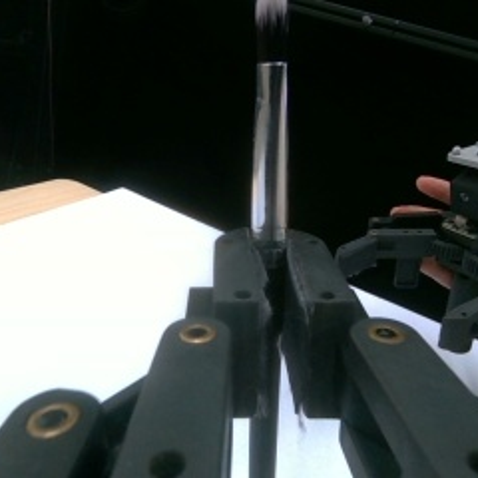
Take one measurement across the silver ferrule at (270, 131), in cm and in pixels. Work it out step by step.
Actual size ≈ 3.7 cm
Edge pixels: (267, 239), (272, 62)
Size in pixels = √((272 - 267)² + (239 - 62)²) = 177 px
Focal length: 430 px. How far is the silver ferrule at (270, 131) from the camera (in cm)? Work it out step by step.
Distance from the camera = focal length · actual size / size in pixels = 430 · 3.7 / 177 = 9.0 cm
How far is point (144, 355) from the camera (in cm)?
33.1
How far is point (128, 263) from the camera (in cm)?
44.2
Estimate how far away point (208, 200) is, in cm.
132.4
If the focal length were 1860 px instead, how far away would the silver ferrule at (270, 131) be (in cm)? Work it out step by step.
Distance from the camera = focal length · actual size / size in pixels = 1860 · 3.7 / 177 = 38.9 cm
